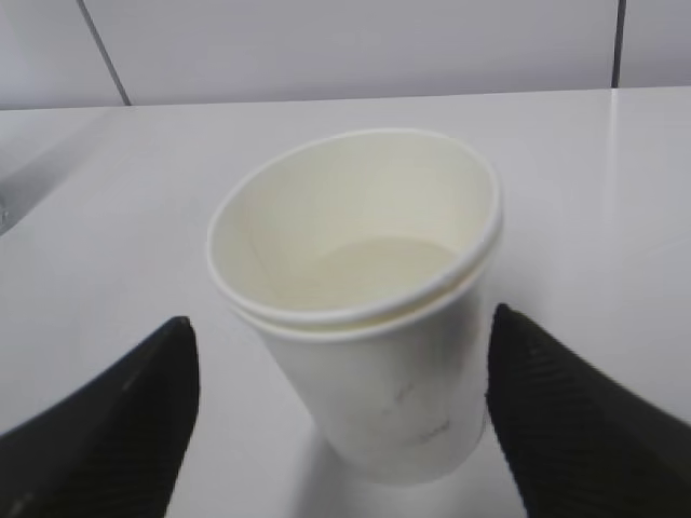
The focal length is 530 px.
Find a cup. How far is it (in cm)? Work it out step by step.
Location: (351, 250)
Edge pixels: (335, 448), (363, 130)
Span in the image = sqrt((363 - 335)^2 + (448 - 130)^2) = 319 px
True span: about 9.7 cm
Depth = focal length * true span / span in the image = 530 * 9.7 / 319 = 16.1 cm
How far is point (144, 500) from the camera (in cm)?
8.4
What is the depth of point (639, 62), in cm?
31.8
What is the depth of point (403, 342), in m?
0.12
